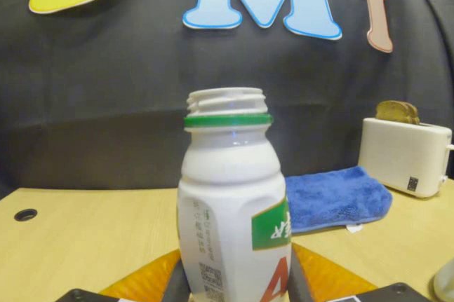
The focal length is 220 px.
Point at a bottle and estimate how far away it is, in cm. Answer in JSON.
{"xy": [234, 220], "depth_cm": 8.3}
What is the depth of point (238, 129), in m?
0.089
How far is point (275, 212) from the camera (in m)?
0.090
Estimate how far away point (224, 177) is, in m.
0.086
